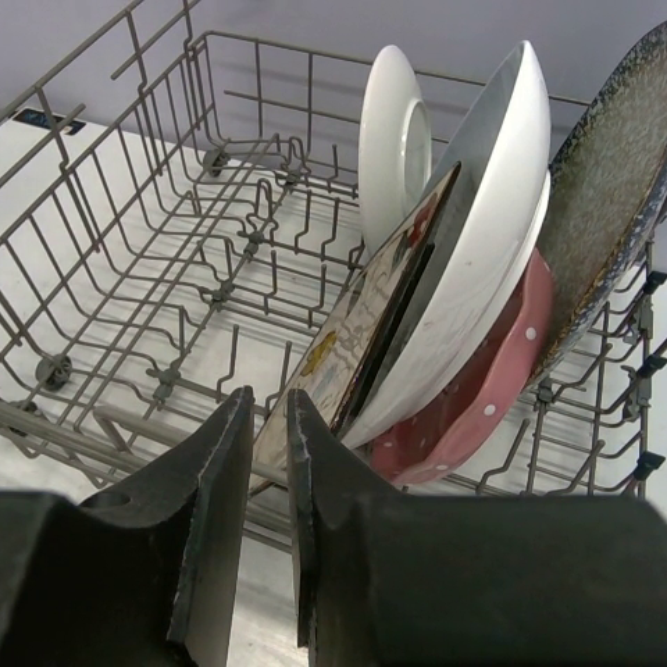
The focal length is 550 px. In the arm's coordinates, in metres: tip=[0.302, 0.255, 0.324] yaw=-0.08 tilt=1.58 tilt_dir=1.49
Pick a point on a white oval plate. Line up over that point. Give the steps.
White oval plate: pixel (493, 214)
Going straight down, the gripper lands at: (296, 633)
Error right in the image ≈ 0.079 m
Error up in the image ≈ 0.078 m
Image right, in the arm's axes = (cos(yaw), sin(yaw)) = (cos(-0.08), sin(-0.08)) = (0.997, -0.080)
Image up, in the arm's axes = (-sin(yaw), cos(yaw)) = (0.080, 0.997)
Move = error right × image right + error up × image up = 0.079 × (0.997, -0.080) + 0.078 × (0.080, 0.997) = (0.085, 0.071) m
Goal = tip + move = (0.302, 0.255) + (0.085, 0.071) = (0.387, 0.326) m
Length of the move = √(0.085² + 0.071²) = 0.111 m
Already lined up (within 0.02 m)? 0.111 ≥ 0.02, so no
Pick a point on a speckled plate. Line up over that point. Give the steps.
Speckled plate: pixel (620, 159)
Going straight down, the gripper lands at: (296, 633)
Error right in the image ≈ 0.213 m
Error up in the image ≈ 0.230 m
Image right, in the arm's axes = (cos(yaw), sin(yaw)) = (cos(-0.08), sin(-0.08)) = (0.997, -0.080)
Image up, in the arm's axes = (-sin(yaw), cos(yaw)) = (0.080, 0.997)
Move = error right × image right + error up × image up = 0.213 × (0.997, -0.080) + 0.230 × (0.080, 0.997) = (0.231, 0.212) m
Goal = tip + move = (0.302, 0.255) + (0.231, 0.212) = (0.533, 0.467) m
Length of the move = √(0.231² + 0.212²) = 0.314 m
Already lined up (within 0.02 m)? 0.314 ≥ 0.02, so no
